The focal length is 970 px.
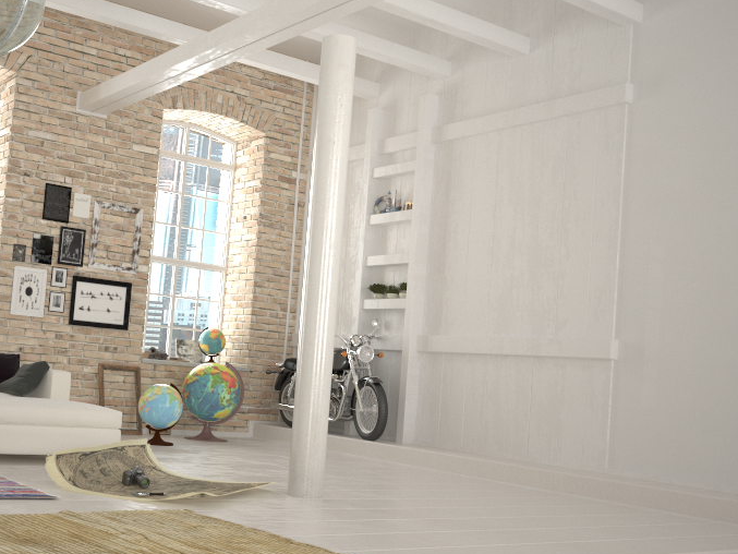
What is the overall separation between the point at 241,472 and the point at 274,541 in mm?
3045

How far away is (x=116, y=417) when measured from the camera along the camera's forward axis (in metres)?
7.12

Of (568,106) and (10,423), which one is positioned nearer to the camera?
(10,423)

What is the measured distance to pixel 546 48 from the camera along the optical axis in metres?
9.68

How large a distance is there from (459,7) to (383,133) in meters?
1.66

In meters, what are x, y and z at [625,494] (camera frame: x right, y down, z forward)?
(1.96, 1.68, 7.74)

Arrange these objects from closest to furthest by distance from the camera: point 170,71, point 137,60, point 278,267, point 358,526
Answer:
point 358,526 → point 170,71 → point 137,60 → point 278,267

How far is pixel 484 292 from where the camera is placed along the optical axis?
9879 mm

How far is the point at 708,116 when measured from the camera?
27.3 ft

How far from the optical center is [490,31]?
9.49m

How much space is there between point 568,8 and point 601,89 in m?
1.01

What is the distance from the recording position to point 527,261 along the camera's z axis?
9.52 meters

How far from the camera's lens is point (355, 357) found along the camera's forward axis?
1064 centimetres

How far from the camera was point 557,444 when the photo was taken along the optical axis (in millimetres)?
8971

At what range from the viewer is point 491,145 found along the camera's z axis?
10.1 metres

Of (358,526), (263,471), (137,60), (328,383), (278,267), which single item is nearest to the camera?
(358,526)

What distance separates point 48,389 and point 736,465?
549 centimetres

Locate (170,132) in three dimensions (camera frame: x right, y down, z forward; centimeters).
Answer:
(-245, -179, 1189)

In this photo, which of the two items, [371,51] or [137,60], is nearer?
[371,51]

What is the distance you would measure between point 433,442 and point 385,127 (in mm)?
3674

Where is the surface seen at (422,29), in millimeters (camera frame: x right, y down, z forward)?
(575, -2746, 11089)

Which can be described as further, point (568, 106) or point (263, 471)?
point (568, 106)

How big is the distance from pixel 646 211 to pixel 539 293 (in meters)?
1.28
